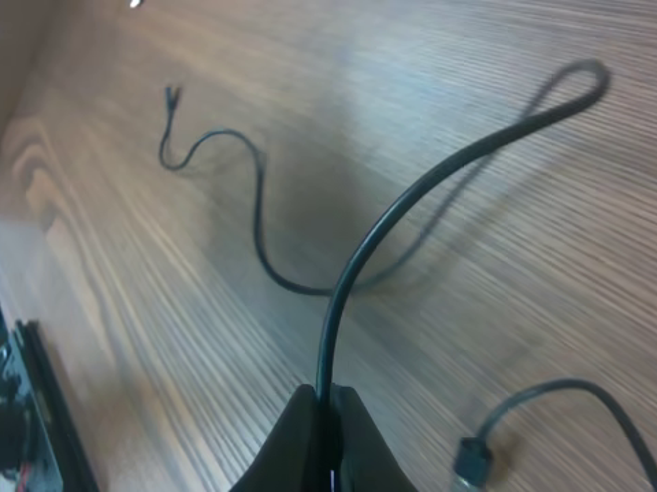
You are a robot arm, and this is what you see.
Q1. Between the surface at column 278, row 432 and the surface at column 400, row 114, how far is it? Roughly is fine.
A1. 22 cm

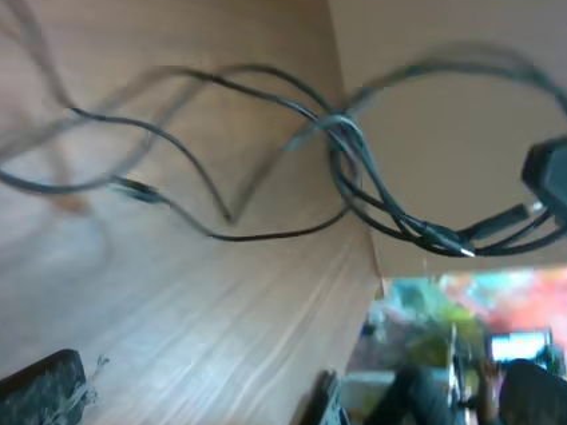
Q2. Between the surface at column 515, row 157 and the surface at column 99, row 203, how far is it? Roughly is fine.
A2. 73 cm

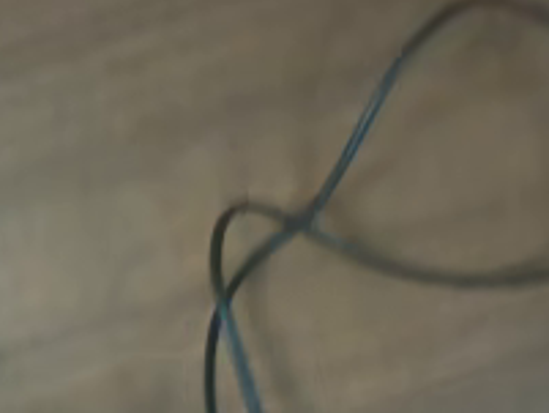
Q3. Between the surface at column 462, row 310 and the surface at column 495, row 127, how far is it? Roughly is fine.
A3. 6 cm

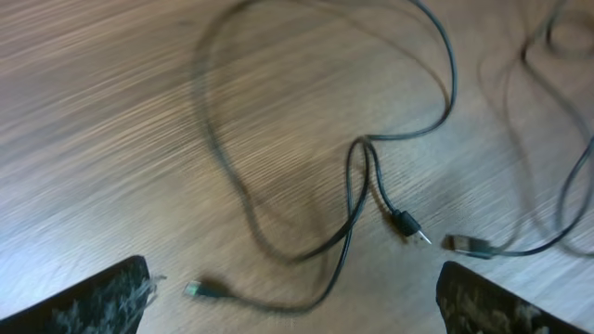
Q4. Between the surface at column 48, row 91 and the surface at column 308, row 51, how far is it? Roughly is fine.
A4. 18 cm

